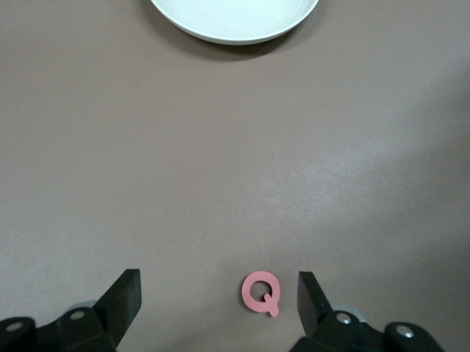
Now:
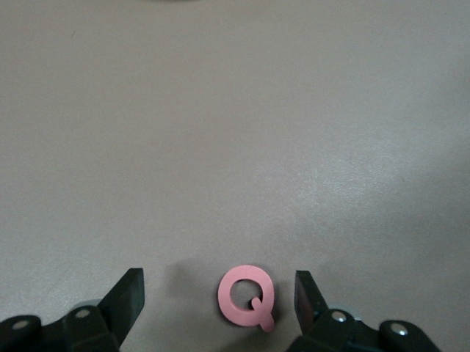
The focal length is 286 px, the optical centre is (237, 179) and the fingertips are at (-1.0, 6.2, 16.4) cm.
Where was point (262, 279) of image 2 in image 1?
[273, 281]
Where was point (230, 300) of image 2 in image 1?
[249, 294]
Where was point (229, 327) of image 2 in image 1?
[248, 313]
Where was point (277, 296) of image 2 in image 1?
[281, 293]
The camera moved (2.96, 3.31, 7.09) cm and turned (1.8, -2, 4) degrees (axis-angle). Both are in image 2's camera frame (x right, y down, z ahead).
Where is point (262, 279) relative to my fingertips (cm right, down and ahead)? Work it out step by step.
Same point in image 1: (273, 281)
Lens distortion: small
Without the rotation = (273, 281) rotated by (-1.8, 2, -4) degrees = (291, 289)
Parallax in x = 291 - 262 = 29 px
Pixels from centre = 291 - 237 = 54 px
Depth = (focal length × move right - pixels from centre × move ahead) / parallax = (286 × 2.96 - 54 × 7.09) / 29 = (846.56 - 382.86) / 29 = 463.7 / 29 = 16.0 cm
Right of the camera = (x - centre x) × depth / focal length = (262 - 237) × 16.0 / 286 = 1.4 cm
Down from the camera = (y - centre y) × depth / focal length = (279 - 179) × 16.0 / 286 = 5.6 cm
Offset = (right, down, depth) - fingertips = (1.4, 5.6, 16.0) - (-1.0, 6.2, 16.4) = (2.4, -0.6, -0.4) cm
Would closing now pinch that exact spot? maybe
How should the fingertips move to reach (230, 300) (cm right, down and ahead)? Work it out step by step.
Same point in image 1: (249, 294)
Lens distortion: small
Without the rotation = (249, 294) rotated by (-1.8, 2, -4) degrees = (268, 303)
Parallax in x = 268 - 230 = 38 px
Pixels from centre = 268 - 237 = 31 px
Depth = (focal length × move right - pixels from centre × move ahead) / parallax = (286 × 2.96 - 31 × 7.09) / 38 = (846.56 - 219.79) / 38 = 626.77 / 38 = 16.5 cm
Right of the camera = (x - centre x) × depth / focal length = (230 - 237) × 16.5 / 286 = -0.4 cm
Down from the camera = (y - centre y) × depth / focal length = (300 - 179) × 16.5 / 286 = 7.0 cm
Offset = (right, down, depth) - fingertips = (-0.4, 7.0, 16.5) - (-1.0, 6.2, 16.4) = (0.6, 0.8, 0.1) cm
Would closing now pinch that exact spot? yes
